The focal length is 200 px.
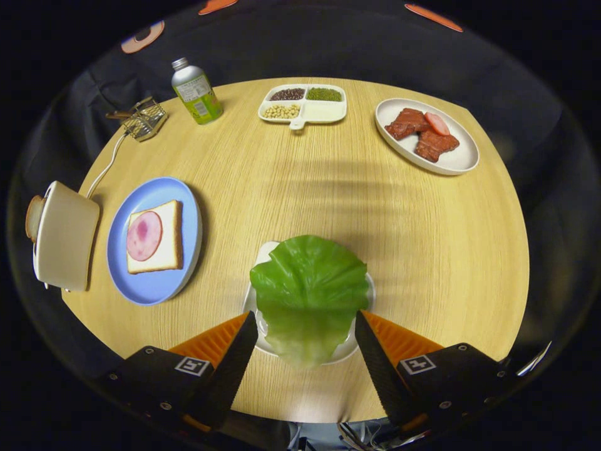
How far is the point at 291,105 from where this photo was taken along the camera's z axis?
32.5 cm

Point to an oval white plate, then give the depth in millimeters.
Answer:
[452, 159], 266 millimeters

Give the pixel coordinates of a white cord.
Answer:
(106, 169)

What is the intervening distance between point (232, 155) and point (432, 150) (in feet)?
1.060

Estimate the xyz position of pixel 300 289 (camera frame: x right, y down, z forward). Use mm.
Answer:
(-1, 72, 192)

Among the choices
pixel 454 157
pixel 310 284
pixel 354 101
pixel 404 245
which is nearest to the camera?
pixel 310 284

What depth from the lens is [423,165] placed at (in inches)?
9.80

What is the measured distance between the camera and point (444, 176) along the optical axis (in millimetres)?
259

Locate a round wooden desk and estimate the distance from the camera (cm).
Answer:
(302, 188), 26.4 cm

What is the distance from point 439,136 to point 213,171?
393 mm

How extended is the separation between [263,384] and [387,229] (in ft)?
0.903

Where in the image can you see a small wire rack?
(145, 118)

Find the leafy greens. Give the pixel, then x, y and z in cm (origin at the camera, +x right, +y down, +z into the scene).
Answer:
(308, 290), at (0.7, 7.3, 19.1)

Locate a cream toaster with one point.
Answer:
(65, 235)

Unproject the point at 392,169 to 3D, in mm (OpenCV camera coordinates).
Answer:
(132, -95, 268)

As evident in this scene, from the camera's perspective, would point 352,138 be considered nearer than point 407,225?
No

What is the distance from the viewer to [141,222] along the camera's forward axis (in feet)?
0.771

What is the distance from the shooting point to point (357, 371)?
177mm

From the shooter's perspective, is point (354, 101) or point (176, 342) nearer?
point (176, 342)

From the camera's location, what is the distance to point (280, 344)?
173mm

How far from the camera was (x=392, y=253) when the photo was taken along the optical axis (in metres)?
0.224

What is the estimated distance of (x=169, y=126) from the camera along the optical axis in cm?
36.5

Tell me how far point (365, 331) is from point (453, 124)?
455 millimetres
